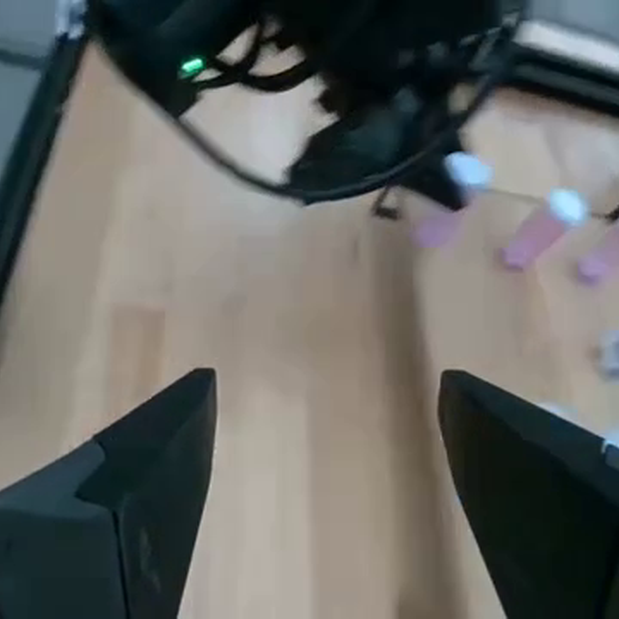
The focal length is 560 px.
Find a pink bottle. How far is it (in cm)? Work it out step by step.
Pixel: (563, 214)
Edge pixels: (509, 266), (578, 196)
Size in pixels = sqrt((578 - 509)**2 + (266 - 196)**2) = 98 px
Physical size ~ 6.5 cm
Distance = focal length * physical size / size in pixels = 560 * 6.5 / 98 = 37.1 cm
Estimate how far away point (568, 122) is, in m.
0.638
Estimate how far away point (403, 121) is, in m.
0.279
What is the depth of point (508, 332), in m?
0.377
